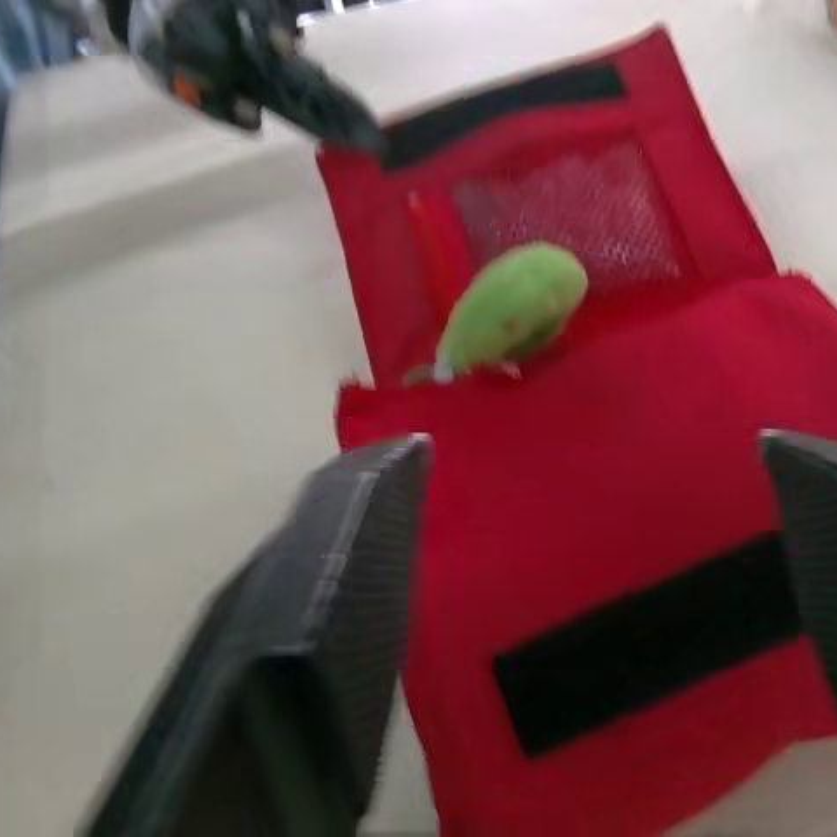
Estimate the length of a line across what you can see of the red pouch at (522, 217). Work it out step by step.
Physical size ≈ 17.7 cm
Edge pixels: (350, 277), (716, 151)
Size in pixels = √((716 - 350)² + (277 - 151)²) = 387 px
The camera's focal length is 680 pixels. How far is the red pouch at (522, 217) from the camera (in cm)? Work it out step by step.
Depth = focal length · physical size / size in pixels = 680 · 17.7 / 387 = 31.1 cm
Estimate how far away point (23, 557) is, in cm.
23.8
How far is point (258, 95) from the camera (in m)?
0.33
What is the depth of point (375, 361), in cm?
29.0
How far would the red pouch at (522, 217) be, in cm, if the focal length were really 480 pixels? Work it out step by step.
Depth = focal length · physical size / size in pixels = 480 · 17.7 / 387 = 22.0 cm
